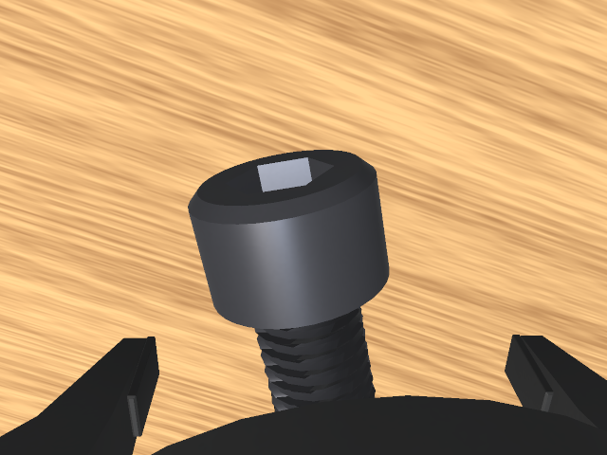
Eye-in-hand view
Operator: depth of the bolt at [297, 266]
In m, please.
Robot: 0.082 m
Operator: Quick one: how much further out is the point at [71, 357] than the point at [490, 43]? In m, please.
Robot: 0.027 m
Operator: What's the z-distance of the point at [418, 133] from the camera? In m, please.
Robot: 0.106 m
